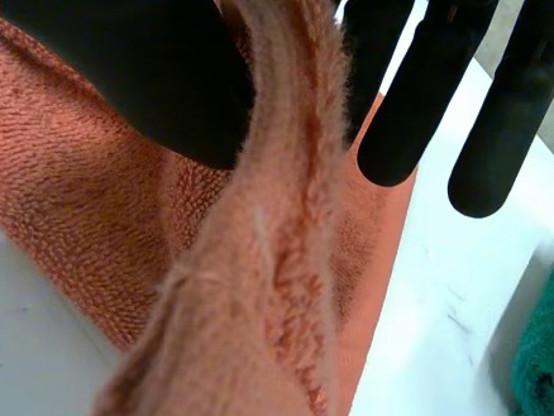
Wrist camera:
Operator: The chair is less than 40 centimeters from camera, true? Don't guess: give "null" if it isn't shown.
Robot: null
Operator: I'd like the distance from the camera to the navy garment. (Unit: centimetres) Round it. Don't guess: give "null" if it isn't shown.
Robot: null
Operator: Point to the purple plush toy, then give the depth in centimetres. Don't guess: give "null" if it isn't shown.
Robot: null
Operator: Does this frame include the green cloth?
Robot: Yes.
